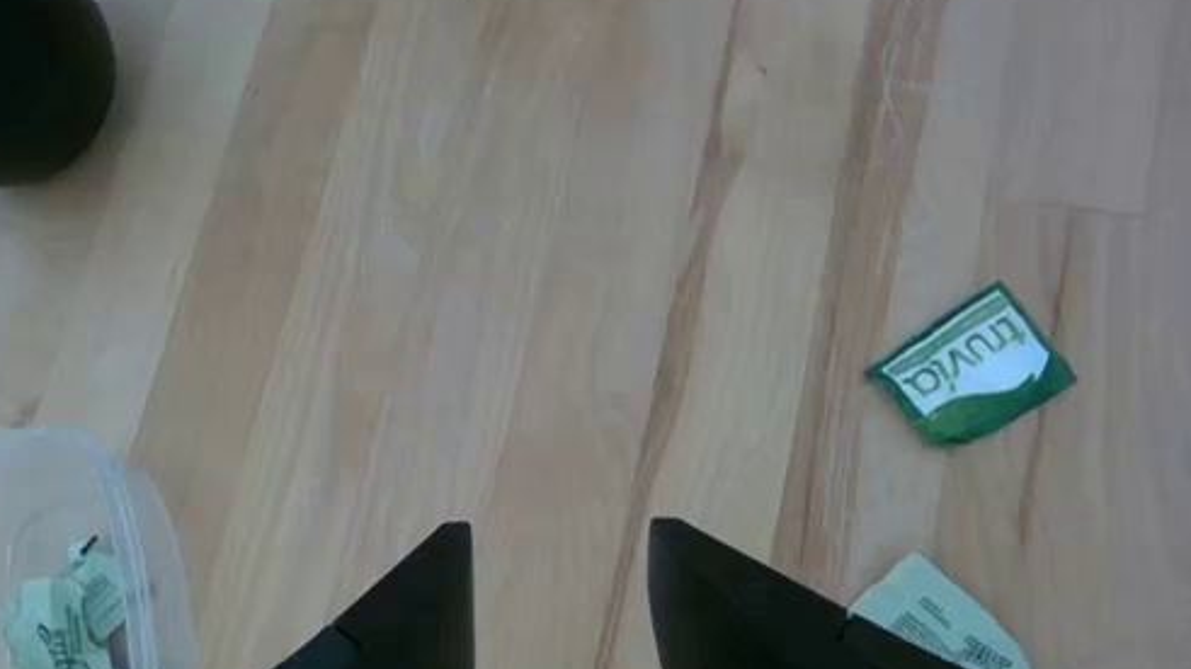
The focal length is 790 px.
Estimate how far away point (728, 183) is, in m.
0.278
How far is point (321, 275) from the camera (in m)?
0.299
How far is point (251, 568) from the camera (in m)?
0.280
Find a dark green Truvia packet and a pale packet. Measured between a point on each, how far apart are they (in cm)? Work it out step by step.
Dark green Truvia packet: at (973, 362), depth ≈ 24.8 cm
Pale packet: at (942, 619), depth ≈ 23.4 cm
Gap in the image plane ≈ 8.0 cm
Depth gap = 24.8 - 23.4 = 1.4 cm
Total distance = sqrt(gap in the image plane^2 + depth gap^2) = sqrt(8.0^2 + 1.4^2) = 8.1 cm
